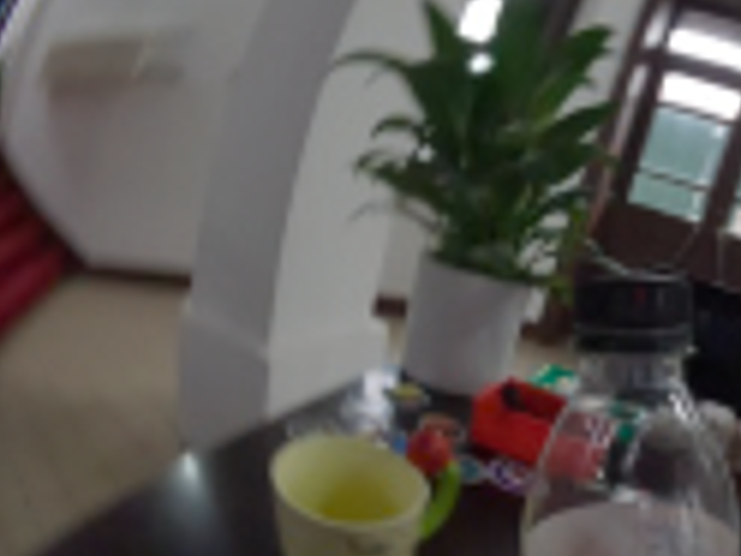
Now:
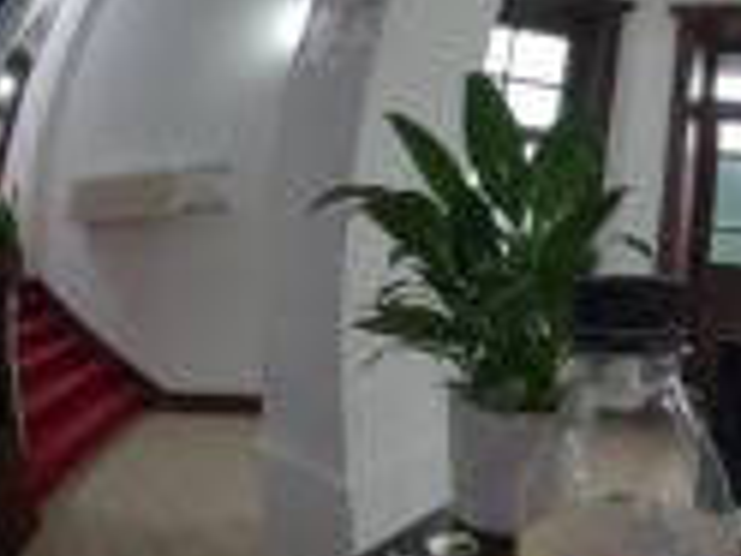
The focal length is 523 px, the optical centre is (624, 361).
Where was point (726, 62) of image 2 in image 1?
[689, 18]
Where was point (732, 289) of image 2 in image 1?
[644, 230]
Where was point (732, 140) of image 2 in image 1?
[675, 91]
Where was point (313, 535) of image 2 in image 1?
[225, 406]
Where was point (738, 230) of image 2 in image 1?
[661, 176]
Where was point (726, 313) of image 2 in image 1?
[635, 253]
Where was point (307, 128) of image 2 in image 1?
[297, 2]
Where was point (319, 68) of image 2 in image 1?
out of view
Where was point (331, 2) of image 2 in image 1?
out of view
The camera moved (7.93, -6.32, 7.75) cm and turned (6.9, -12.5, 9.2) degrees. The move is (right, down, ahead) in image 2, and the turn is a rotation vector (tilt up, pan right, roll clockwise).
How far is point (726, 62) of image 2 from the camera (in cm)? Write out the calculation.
Same point in image 1: (689, 18)
Lens distortion: too large to triangulate
Estimated depth ~ 325.7 cm
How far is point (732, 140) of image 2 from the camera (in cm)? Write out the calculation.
Same point in image 1: (675, 91)
Lens distortion: too large to triangulate
Estimated depth ~ 333.7 cm
